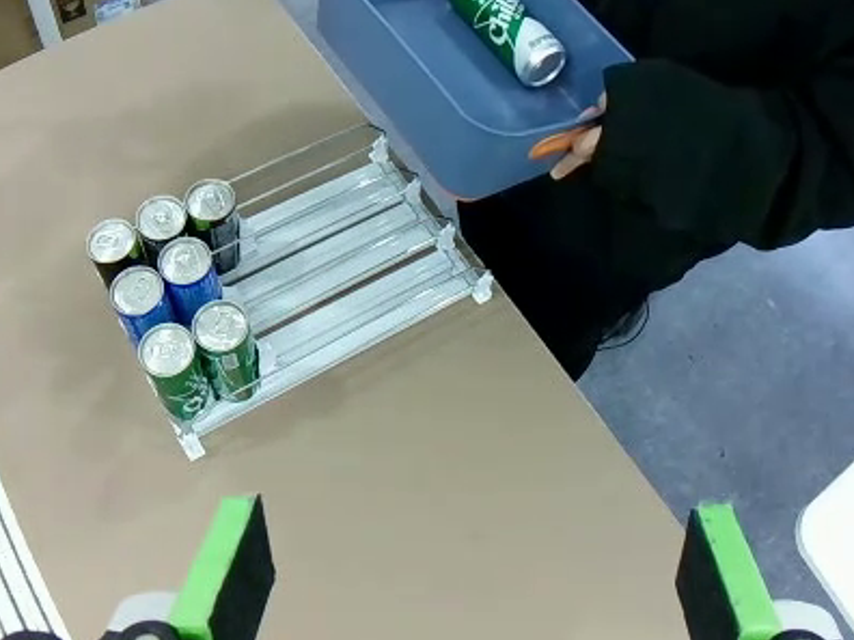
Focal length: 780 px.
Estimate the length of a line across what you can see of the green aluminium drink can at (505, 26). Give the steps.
Physical size ≈ 5.0 cm
Edge pixels: (487, 44), (525, 8)
Apparent size = √((525 - 487)² + (44 - 8)²) = 52 px
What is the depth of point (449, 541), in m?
0.750
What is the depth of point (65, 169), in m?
0.891
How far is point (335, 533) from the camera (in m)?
0.738
